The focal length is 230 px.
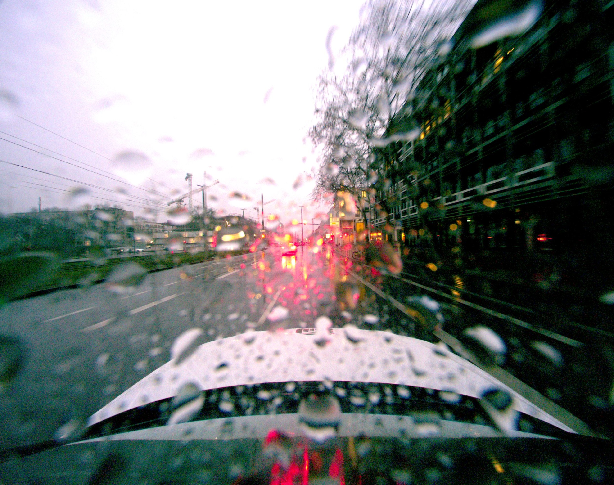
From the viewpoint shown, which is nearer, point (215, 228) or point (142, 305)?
point (142, 305)

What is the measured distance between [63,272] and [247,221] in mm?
38123

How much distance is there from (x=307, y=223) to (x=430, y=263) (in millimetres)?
38380

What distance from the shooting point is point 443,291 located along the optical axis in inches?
275

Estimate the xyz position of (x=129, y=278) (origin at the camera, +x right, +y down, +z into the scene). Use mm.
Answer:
(-8575, 1723, 10860)

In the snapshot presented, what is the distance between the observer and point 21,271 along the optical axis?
1488cm

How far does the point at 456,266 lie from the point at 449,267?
942 millimetres

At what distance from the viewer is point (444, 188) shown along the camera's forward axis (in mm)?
25008

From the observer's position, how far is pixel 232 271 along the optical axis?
41.0 feet

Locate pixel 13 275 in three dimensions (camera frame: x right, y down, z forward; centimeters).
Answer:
(-1562, 179, 1206)

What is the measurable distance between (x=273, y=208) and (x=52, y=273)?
3970cm

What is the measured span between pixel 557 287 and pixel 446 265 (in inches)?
257

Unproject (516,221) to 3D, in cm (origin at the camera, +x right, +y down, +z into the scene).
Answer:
(2010, -188, 2247)

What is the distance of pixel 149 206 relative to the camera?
15.3 metres

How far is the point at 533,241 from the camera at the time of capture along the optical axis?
14.8m

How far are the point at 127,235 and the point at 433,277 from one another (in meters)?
64.0

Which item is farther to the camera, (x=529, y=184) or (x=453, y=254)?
(x=529, y=184)

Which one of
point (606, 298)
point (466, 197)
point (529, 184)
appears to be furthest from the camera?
point (466, 197)

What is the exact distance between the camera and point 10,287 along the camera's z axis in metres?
8.47

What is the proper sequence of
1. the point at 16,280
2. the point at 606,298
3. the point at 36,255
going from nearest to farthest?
1. the point at 606,298
2. the point at 16,280
3. the point at 36,255

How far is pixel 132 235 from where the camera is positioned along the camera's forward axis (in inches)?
2095

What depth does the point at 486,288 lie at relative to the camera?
7105mm

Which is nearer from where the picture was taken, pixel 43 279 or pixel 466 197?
pixel 43 279
